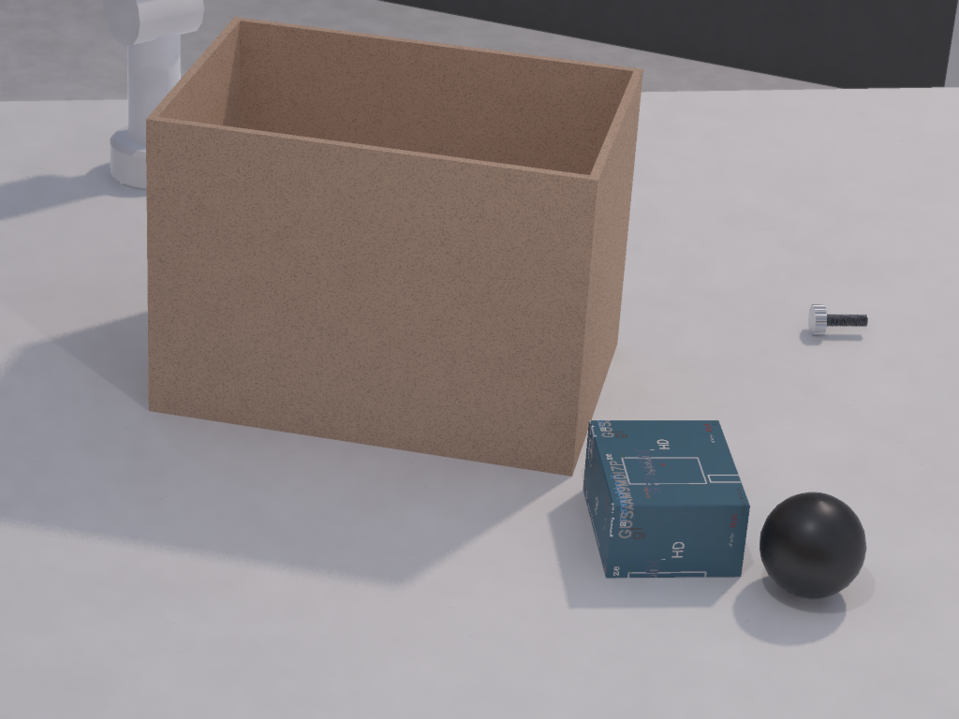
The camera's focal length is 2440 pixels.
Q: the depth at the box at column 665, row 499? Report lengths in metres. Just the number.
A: 1.53
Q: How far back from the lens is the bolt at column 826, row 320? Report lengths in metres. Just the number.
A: 1.84
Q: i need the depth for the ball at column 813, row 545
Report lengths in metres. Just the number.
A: 1.50
